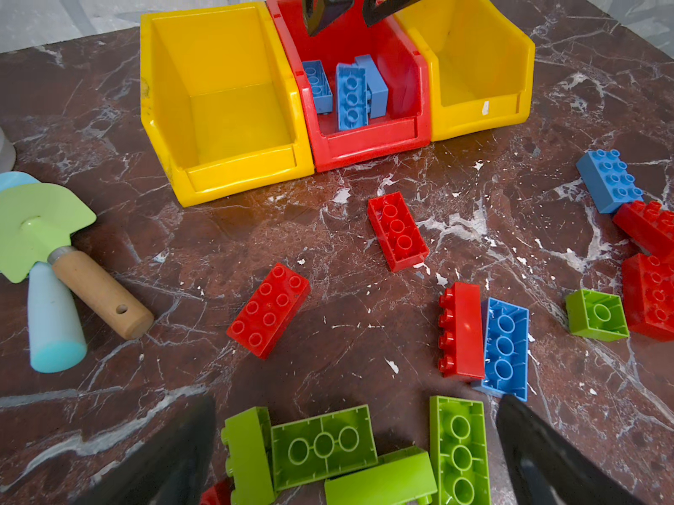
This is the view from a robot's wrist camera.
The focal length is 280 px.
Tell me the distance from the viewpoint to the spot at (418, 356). About 223 millimetres.
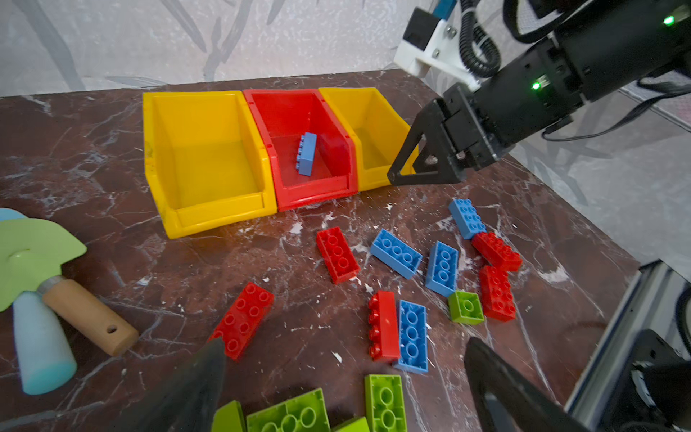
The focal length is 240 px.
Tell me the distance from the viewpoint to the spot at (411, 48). About 230 millimetres.
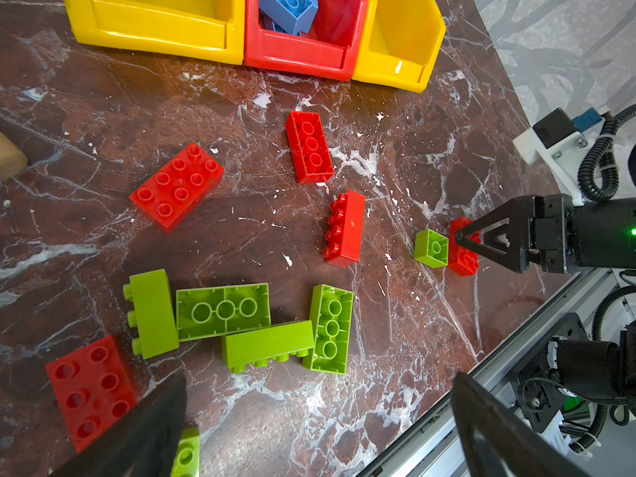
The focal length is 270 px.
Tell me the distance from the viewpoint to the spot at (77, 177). About 193 millimetres.
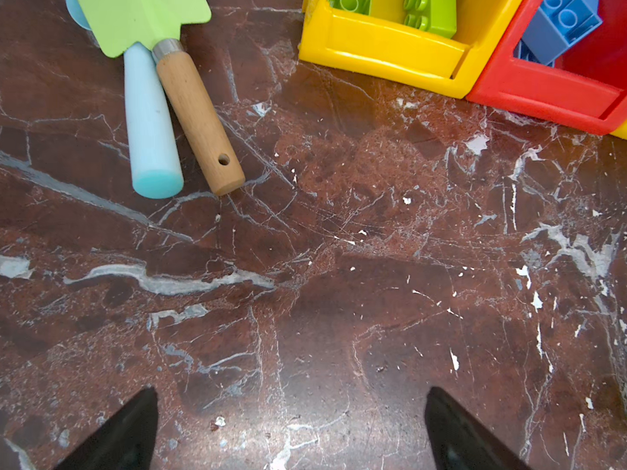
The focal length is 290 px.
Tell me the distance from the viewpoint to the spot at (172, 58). About 165 millimetres.
